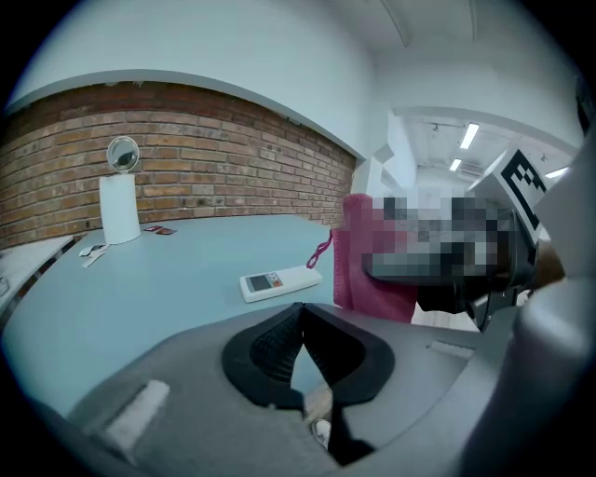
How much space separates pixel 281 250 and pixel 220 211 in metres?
0.50

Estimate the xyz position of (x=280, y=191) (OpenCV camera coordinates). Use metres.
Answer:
(-0.139, -0.292, 0.940)

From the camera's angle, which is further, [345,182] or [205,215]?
[345,182]

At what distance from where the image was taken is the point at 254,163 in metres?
0.75

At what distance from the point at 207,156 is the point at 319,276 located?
2.451 feet

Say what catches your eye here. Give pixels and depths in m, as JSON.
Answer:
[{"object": "white remote control", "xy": [278, 280], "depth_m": 0.251}, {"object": "pink cloth", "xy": [372, 299], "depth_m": 0.104}]

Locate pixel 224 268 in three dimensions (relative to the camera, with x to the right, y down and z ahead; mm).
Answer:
(-170, 78, 289)

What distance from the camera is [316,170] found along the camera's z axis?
1106mm

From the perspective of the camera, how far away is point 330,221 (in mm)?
1454

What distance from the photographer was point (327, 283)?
0.29m

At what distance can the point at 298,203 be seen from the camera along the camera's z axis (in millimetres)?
1080

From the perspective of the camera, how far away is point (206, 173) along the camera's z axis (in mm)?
596

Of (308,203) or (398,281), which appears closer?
(398,281)

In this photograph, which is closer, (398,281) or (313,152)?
(398,281)

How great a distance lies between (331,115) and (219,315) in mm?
1285

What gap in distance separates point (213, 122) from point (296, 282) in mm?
823

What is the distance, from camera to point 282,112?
0.69m

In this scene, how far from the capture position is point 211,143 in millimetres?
564
